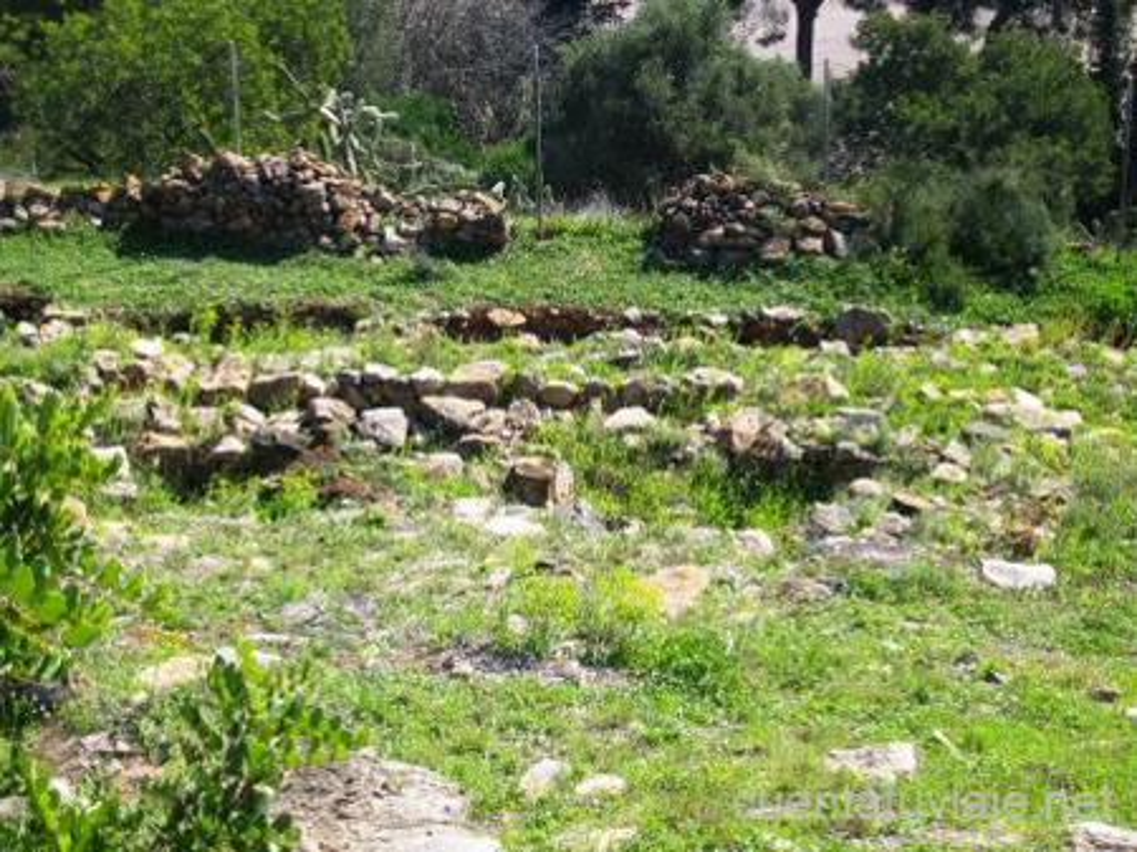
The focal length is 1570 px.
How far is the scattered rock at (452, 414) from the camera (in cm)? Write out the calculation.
Edges: (419, 406), (485, 411)
Actual size ≈ 37.7 cm
Apparent size = √((485 − 419)² + (411 − 406)²) = 66 px
Distance = focal length × actual size / apparent size = 1570 × 37.7 / 66 = 896.8 cm
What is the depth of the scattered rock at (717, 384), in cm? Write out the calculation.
Edges: (682, 376), (744, 388)
Actual size ≈ 37.1 cm
Apparent size = √((744 − 682)² + (388 − 376)²) = 63 px
Distance = focal length × actual size / apparent size = 1570 × 37.1 / 63 = 924.6 cm
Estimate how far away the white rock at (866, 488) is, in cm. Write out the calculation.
Edges: (848, 488), (883, 488)
Actual size ≈ 18.2 cm
Apparent size = 883 − 848 = 35 px
Distance = focal length × actual size / apparent size = 1570 × 18.2 / 35 = 816.4 cm
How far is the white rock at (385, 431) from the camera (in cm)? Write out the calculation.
Edges: (356, 427), (409, 427)
Actual size ≈ 28.9 cm
Apparent size = 409 − 356 = 53 px
Distance = focal length × actual size / apparent size = 1570 × 28.9 / 53 = 856.1 cm
